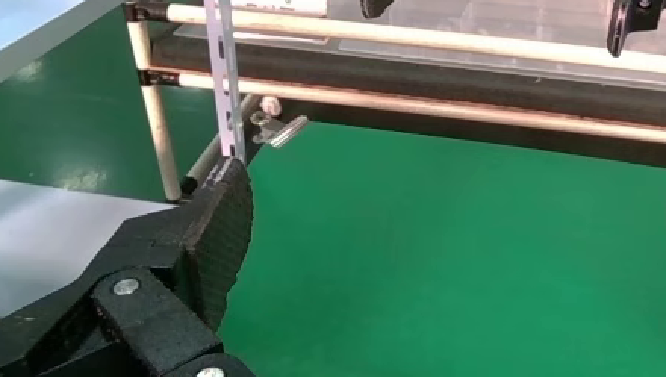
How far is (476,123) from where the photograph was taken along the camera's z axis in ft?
3.457

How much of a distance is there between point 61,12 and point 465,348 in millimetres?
401

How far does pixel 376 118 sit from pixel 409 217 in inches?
17.61

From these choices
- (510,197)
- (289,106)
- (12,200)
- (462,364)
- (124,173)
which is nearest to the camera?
(462,364)

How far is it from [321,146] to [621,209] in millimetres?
353

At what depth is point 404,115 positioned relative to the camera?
1.093 meters

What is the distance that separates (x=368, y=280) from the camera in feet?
2.049

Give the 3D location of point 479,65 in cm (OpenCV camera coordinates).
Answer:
(23.4, -19.6, 102.2)

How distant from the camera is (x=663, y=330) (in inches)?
21.94

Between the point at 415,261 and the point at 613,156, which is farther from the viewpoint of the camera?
the point at 613,156

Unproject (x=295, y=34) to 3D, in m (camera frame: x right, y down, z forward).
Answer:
(-0.057, -0.251, 1.074)

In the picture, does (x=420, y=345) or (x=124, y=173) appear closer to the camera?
(x=420, y=345)

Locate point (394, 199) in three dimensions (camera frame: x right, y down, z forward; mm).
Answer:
(69, 11, 718)

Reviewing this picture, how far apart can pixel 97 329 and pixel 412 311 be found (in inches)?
19.62

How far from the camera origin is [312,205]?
715 millimetres

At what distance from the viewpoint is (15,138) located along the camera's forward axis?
2254 millimetres

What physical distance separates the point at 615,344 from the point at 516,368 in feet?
0.305

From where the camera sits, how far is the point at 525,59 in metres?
1.000

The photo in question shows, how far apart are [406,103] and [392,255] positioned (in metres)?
0.457

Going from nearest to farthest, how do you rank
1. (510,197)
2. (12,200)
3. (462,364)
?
(462,364) → (510,197) → (12,200)

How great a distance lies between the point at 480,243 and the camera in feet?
2.162

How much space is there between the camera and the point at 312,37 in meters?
1.096

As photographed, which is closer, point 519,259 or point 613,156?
point 519,259
